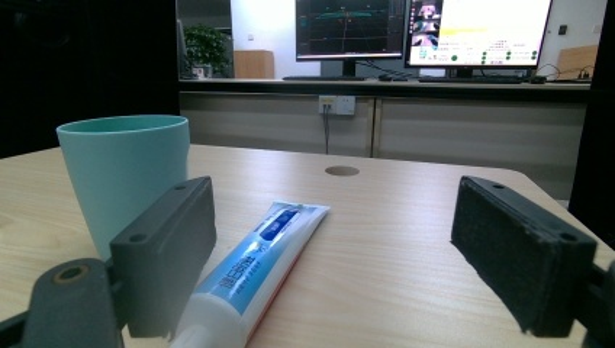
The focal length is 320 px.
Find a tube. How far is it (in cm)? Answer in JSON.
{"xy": [231, 297], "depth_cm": 15.0}
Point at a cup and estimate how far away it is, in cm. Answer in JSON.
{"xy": [125, 151], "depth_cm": 20.0}
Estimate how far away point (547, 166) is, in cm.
131.6
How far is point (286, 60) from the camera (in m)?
2.83
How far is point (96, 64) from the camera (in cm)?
123.1
